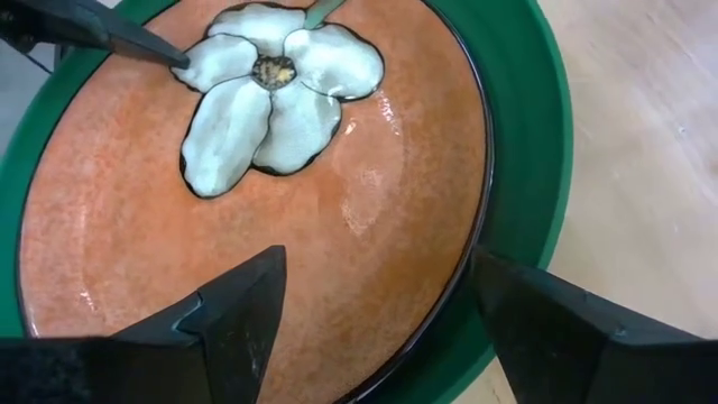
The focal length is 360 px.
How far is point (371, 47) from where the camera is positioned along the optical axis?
6.48 inches

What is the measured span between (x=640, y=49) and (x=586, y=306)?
0.117 metres

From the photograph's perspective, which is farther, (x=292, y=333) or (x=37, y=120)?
(x=37, y=120)

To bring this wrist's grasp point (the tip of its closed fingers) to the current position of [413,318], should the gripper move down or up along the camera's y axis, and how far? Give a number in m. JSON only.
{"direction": "down", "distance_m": 0.023}

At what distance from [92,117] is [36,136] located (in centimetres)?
2.8

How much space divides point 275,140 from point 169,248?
0.068 m

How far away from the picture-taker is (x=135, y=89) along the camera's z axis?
0.637ft

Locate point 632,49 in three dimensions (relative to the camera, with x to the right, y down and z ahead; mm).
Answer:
(102, -55, 134)

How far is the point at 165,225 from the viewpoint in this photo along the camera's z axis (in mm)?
168

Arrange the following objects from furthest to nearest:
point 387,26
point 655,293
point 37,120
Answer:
point 37,120 > point 387,26 > point 655,293

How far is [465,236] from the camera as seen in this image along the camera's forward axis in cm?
12.9

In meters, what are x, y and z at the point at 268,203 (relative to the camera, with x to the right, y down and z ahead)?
(-0.038, 0.002, 0.157)

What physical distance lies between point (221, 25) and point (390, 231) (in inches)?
5.50

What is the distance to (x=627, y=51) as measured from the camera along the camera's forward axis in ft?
0.442

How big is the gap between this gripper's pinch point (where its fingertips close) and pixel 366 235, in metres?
0.033

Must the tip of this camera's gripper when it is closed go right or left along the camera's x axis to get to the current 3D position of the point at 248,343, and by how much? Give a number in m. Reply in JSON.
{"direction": "left", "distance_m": 0.033}

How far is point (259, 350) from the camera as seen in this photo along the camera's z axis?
0.083 metres

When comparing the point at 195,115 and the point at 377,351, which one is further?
the point at 195,115

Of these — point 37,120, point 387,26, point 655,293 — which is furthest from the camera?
point 37,120

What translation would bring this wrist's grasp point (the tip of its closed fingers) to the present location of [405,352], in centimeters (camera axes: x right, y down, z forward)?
(0.6, 3.3, 1.3)

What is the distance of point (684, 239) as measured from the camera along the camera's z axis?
112 millimetres

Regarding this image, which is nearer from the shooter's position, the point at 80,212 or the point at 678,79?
the point at 678,79

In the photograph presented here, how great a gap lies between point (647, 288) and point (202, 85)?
0.201m

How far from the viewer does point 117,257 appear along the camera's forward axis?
169 millimetres

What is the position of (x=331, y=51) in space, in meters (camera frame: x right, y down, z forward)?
(-0.012, -0.068, 0.168)

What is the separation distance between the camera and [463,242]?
128 mm

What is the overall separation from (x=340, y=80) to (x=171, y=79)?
94 millimetres
